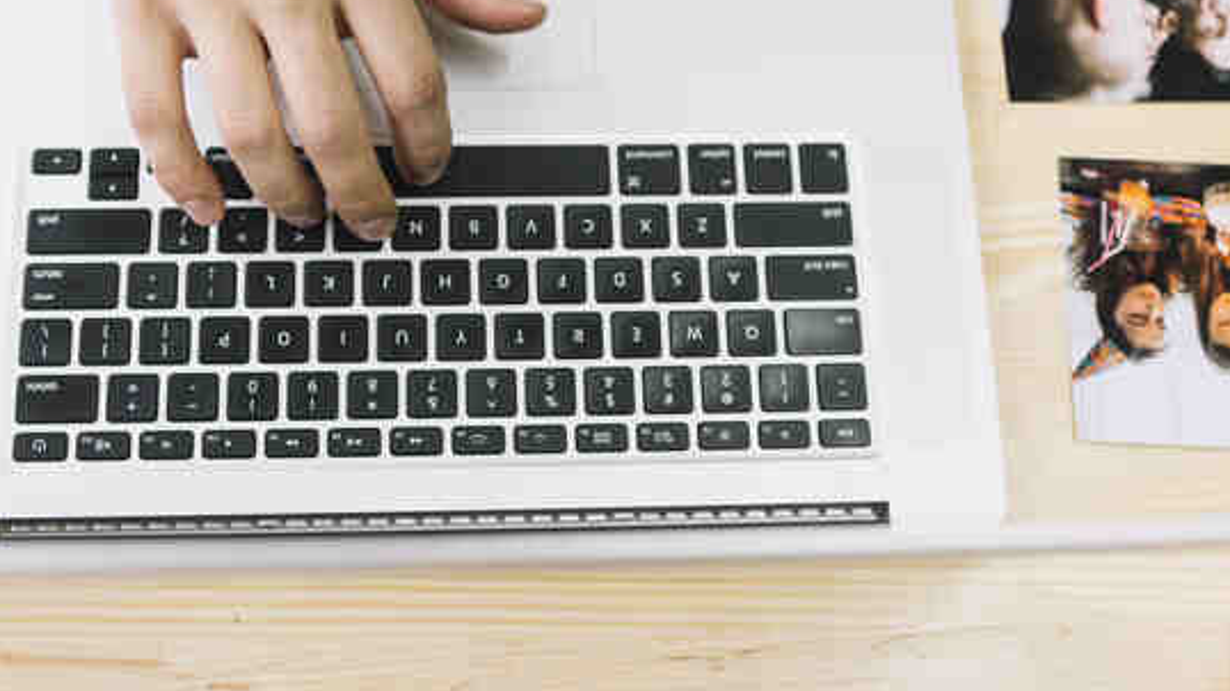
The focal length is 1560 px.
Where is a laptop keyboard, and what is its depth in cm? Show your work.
Position in the image: (449, 312)
Edge pixels: (21, 332), (856, 296)
Apparent size = sqrt((856 - 21)**2 + (332 - 296)**2) = 836 px
Physical size ~ 27.3 cm
Depth = focal length * physical size / apparent size = 1560 * 27.3 / 836 = 50.9 cm
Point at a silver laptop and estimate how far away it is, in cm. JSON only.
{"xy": [510, 300], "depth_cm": 51.4}
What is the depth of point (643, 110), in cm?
53.9
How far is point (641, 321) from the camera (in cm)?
51.2
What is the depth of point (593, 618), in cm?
51.8
